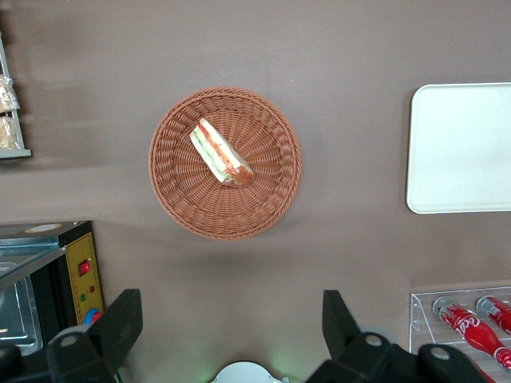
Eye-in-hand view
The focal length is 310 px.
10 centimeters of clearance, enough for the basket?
no

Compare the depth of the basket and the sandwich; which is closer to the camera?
sandwich

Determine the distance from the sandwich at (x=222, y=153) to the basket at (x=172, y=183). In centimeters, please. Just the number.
15.4

